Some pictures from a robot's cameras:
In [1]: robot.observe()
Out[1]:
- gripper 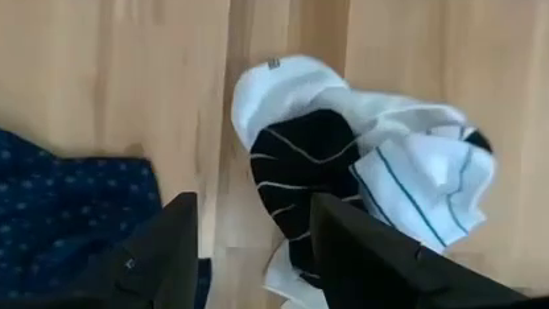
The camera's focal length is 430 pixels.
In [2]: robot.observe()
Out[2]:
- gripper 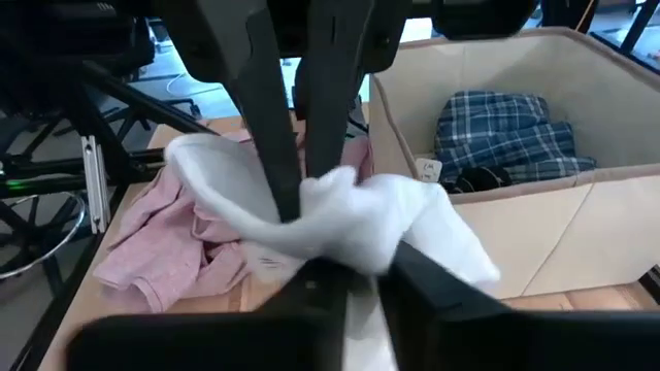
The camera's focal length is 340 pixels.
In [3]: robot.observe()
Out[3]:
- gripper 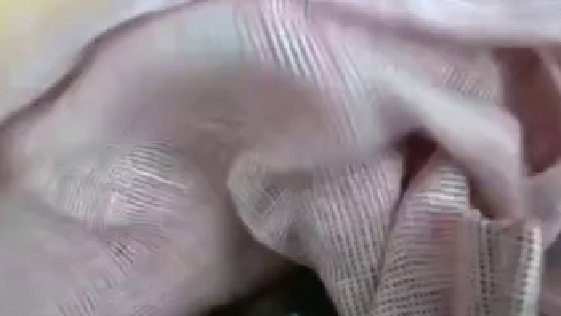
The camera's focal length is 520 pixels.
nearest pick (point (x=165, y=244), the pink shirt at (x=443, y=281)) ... pink shirt at (x=443, y=281)
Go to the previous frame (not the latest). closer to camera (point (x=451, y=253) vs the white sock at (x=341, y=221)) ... white sock at (x=341, y=221)
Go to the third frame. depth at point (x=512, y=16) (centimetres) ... 8
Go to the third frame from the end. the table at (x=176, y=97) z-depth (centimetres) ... 32
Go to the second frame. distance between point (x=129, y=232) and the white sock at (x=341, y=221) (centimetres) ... 43
